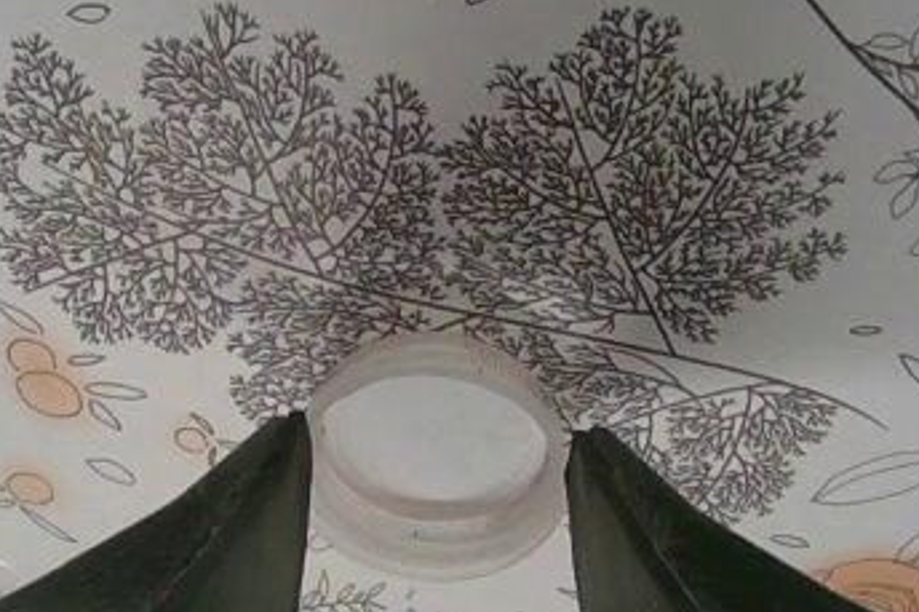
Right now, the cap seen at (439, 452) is 1.9 cm from the gripper tips.
